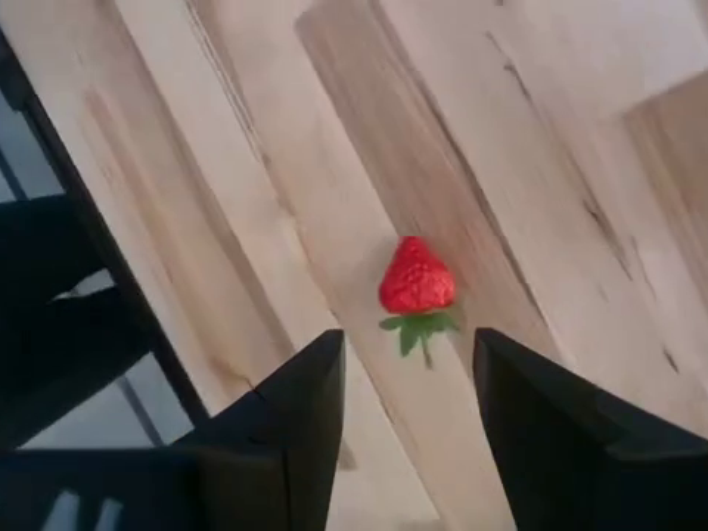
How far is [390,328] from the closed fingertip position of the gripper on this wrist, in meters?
0.132

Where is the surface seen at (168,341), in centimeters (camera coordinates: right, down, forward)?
(-12.6, 5.2, 32.4)

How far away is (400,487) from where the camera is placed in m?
0.269

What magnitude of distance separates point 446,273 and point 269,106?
121mm

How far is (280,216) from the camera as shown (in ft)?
0.834

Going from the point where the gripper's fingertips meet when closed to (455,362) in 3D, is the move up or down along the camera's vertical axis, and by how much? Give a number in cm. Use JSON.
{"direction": "down", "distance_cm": 2.8}

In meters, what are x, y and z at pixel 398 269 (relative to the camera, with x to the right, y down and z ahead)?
(0.020, 0.002, 0.208)

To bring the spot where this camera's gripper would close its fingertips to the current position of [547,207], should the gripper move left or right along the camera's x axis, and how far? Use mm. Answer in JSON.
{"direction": "right", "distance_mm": 67}

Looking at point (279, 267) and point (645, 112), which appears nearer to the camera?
point (645, 112)

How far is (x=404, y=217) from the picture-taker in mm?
223

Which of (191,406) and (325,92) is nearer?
(325,92)

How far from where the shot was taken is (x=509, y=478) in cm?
8.5

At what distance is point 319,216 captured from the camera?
244 mm

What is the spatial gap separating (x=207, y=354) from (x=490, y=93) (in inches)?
9.10

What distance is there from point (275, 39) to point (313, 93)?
3.2 centimetres

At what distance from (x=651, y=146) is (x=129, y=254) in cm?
30.0

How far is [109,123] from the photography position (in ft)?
0.958

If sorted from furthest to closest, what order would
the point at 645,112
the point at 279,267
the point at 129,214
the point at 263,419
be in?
the point at 129,214 → the point at 279,267 → the point at 645,112 → the point at 263,419

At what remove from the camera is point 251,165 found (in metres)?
0.254

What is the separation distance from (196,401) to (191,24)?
0.770 feet

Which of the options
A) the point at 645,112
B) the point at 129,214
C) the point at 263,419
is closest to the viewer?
the point at 263,419

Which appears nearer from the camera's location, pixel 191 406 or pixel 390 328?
pixel 390 328

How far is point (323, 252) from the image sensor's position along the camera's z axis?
0.249m

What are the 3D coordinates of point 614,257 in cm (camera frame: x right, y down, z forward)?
(10.5, -0.3, 18.8)

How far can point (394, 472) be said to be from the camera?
0.880 ft

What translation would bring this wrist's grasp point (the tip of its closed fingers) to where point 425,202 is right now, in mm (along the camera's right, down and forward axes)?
(20, -48, 108)

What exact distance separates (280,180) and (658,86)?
0.554ft
